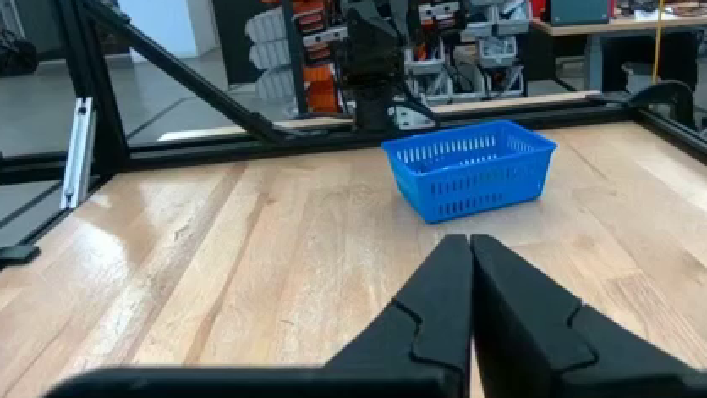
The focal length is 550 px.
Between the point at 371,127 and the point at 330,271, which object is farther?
the point at 371,127

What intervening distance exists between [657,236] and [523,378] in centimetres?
44.9

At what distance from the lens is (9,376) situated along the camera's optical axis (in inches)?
15.91

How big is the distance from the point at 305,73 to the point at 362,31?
2.44 m

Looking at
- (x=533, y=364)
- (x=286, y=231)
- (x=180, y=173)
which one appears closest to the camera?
(x=533, y=364)

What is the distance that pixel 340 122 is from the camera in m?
0.83

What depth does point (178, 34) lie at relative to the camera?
16.940ft

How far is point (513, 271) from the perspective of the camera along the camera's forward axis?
0.274 ft

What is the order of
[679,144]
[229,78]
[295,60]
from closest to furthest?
1. [679,144]
2. [295,60]
3. [229,78]

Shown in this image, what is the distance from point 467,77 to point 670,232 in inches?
87.50

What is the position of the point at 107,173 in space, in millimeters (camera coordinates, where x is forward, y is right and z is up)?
(789, -334, 36)

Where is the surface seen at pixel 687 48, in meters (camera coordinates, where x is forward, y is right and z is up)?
(2.453, 1.612, 0.725)

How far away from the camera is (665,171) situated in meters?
0.57

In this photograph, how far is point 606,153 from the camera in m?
0.64

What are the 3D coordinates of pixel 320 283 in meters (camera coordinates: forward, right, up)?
(0.459, -0.026, -0.069)

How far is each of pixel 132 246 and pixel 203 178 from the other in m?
0.18

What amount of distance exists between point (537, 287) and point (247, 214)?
0.55 m

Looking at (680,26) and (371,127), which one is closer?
(371,127)

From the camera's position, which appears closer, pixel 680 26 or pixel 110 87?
pixel 110 87

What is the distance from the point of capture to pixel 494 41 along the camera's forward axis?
2419 mm

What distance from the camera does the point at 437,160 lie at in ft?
2.05

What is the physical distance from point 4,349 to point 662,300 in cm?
47.6

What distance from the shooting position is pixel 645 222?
473 millimetres
